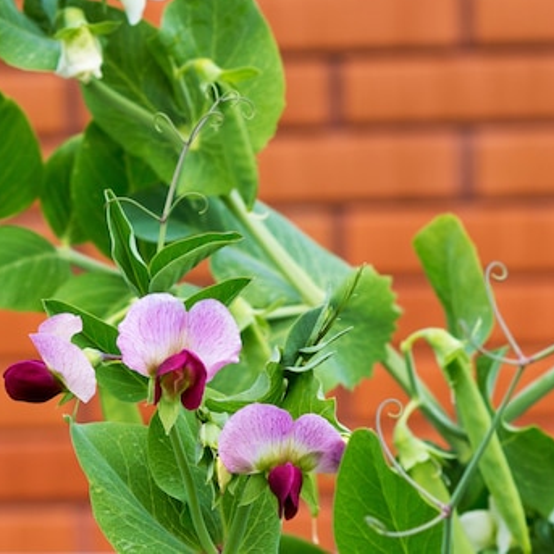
What's the distance from my viewpoint to the magenta flower at pixel (280, 449)?
A) 0.83 meters
B) 0.33 meters
C) 0.52 meters
D) 1.31 meters
C
Estimate how far the spot at pixel (401, 262) lies from the magenta flower at pixel (280, 449) in the physical scene.
A) 3.67 meters
B) 1.75 meters
B
What is the depth value of the spot at pixel (457, 63)?
A) 2.27 meters
B) 0.83 meters
C) 1.37 meters
D) 0.50 meters
A
how far away is the spot at pixel (549, 220) from the camera in this shot
A) 1.48 meters
B) 2.27 meters
C) 0.97 meters
B
If I'm looking through this camera, how far away is the spot at pixel (401, 262)?
A) 1.39 meters
B) 0.86 meters
C) 2.25 meters
C
Give me the range from the camera to the spot at pixel (142, 133).
A) 0.33 meters
B) 1.28 meters
C) 0.17 meters
D) 0.65 meters
D
